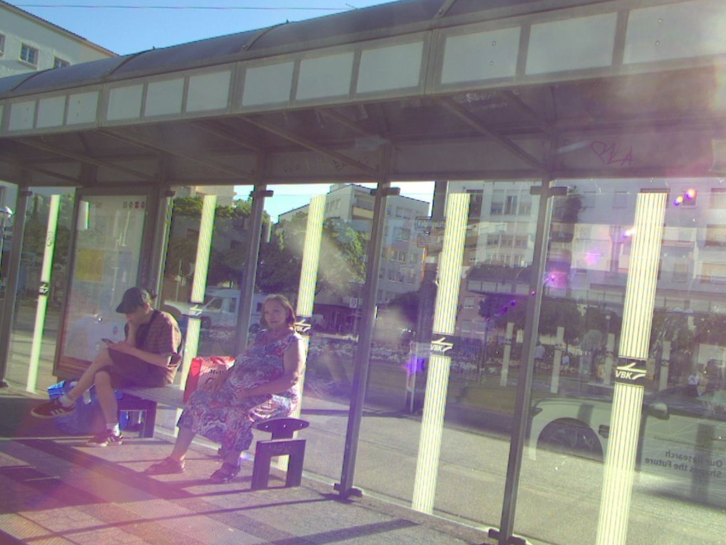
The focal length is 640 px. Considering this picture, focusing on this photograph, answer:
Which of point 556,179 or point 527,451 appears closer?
point 556,179

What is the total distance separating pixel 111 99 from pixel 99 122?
6.6 inches

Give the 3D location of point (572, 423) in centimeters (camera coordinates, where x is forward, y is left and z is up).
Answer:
(1193, -408, -282)

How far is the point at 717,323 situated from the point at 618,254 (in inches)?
746

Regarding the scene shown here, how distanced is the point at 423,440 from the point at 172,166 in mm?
4472

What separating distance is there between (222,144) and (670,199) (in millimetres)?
3857

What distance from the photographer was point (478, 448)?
8375 mm

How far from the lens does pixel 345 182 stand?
4.99 meters

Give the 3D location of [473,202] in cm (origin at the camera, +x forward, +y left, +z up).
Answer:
(427, -74, 45)

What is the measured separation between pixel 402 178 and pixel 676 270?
5011cm

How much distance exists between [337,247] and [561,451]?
6599 cm

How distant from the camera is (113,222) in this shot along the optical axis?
6.79 metres

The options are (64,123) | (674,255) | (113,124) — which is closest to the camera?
(113,124)

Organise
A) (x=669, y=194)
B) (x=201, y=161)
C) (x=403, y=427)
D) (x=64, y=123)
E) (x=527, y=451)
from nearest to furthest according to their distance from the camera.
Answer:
(x=669, y=194), (x=64, y=123), (x=201, y=161), (x=527, y=451), (x=403, y=427)

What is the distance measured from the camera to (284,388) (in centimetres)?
468

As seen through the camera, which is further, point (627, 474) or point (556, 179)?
point (627, 474)

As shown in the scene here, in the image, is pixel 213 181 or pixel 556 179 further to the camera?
pixel 213 181

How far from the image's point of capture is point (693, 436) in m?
11.8

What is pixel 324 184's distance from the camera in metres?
5.16

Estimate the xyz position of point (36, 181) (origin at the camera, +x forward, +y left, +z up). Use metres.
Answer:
(7.97, 3.57, 0.94)

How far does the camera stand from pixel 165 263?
648 centimetres

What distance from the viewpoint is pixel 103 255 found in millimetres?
6714

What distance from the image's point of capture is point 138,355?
5404 mm
